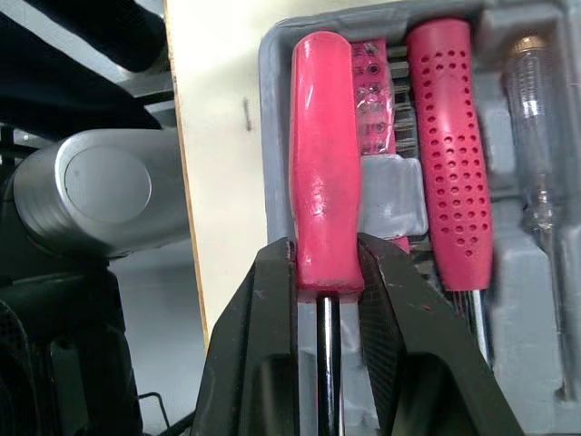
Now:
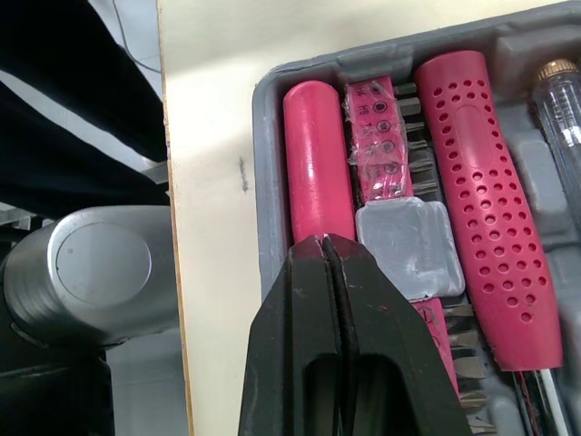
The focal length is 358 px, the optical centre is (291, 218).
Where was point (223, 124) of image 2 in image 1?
[228, 69]
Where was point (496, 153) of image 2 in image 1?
[465, 121]
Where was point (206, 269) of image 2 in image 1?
[215, 203]
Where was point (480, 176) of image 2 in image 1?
[450, 140]
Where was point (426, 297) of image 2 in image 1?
[397, 236]
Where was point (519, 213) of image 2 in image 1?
[476, 173]
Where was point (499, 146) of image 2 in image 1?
[470, 114]
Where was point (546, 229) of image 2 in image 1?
[497, 185]
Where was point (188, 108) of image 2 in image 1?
[192, 49]
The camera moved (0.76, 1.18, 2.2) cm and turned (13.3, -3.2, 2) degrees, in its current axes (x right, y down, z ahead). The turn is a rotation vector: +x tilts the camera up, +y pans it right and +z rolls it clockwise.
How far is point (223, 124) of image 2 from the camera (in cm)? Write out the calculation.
Match in image 1: (228, 69)
Lens distortion: small
With the camera's turn undone = (228, 69) rotated by (-13.3, 3.2, -2) degrees = (248, 162)
Disparity in y = 162 - 124 = 38 px
Pixels from centre = 162 - 218 = -56 px
Depth = (focal length × move down - pixels from centre × move ahead) / disparity = (358 × 1.18 - (-56) × 2.2) / 38 = (422.44 - (-123.2)) / 38 = 545.64 / 38 = 14.4 cm
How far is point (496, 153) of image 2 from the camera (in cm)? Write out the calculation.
Match in image 1: (465, 121)
Lens distortion: small
With the camera's turn undone = (465, 121) rotated by (-13.3, 3.2, -2) degrees = (481, 199)
Disparity in y = 199 - 153 = 46 px
Pixels from centre = 199 - 218 = -19 px
Depth = (focal length × move down - pixels from centre × move ahead) / disparity = (358 × 1.18 - (-19) × 2.2) / 46 = (422.44 - (-41.8)) / 46 = 464.24 / 46 = 10.1 cm
